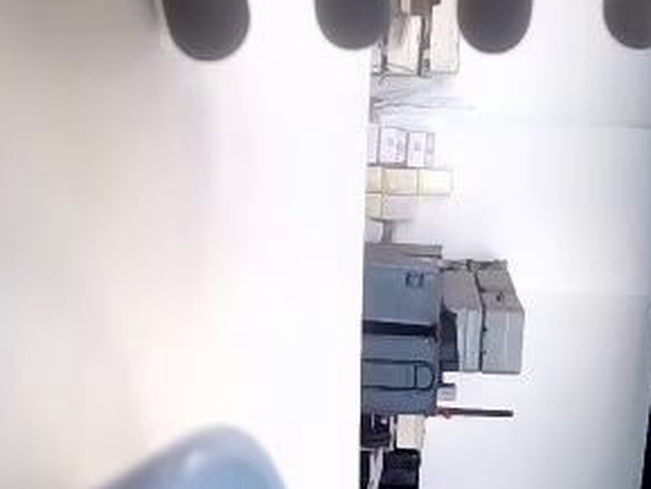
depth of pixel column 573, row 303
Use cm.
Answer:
479 centimeters
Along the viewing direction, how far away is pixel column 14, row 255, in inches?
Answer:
4 inches
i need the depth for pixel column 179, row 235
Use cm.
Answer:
16 centimeters
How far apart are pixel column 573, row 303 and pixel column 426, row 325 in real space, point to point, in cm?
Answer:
93 centimeters
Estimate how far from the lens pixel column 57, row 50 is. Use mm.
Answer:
102 millimeters
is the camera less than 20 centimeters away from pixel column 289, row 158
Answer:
no
